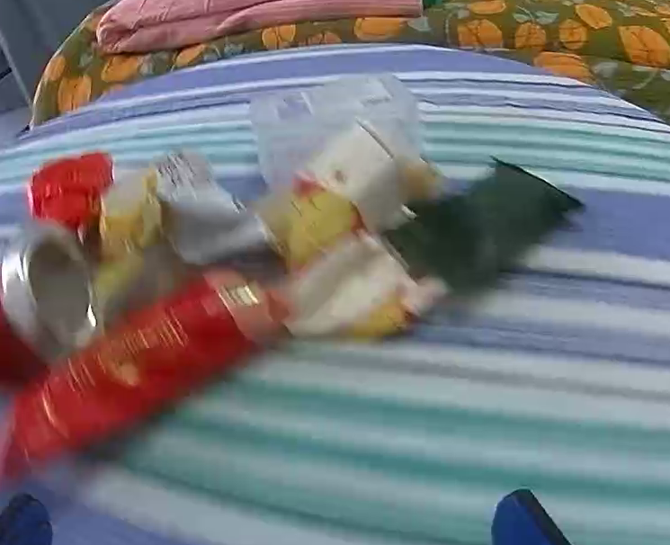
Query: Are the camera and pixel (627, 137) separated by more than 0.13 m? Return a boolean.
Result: True
